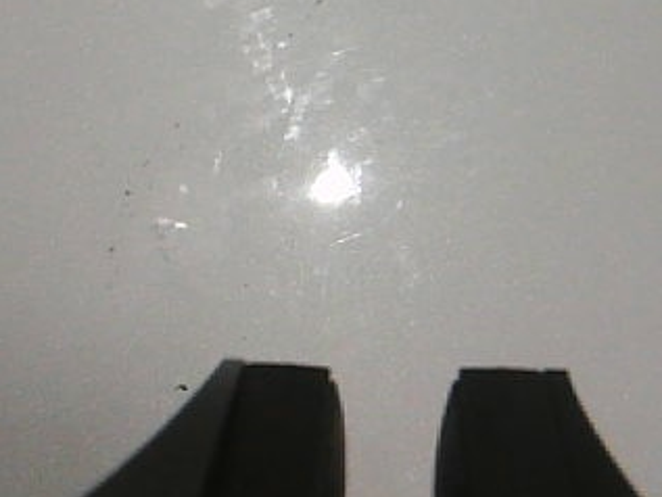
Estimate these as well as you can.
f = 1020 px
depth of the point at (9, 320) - 32.1 centimeters
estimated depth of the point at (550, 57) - 35.3 centimeters
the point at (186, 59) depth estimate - 36.3 centimeters
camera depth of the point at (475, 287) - 31.4 centimeters
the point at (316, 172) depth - 33.7 centimeters
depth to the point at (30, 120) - 35.5 centimeters
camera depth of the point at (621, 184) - 32.8 centimeters
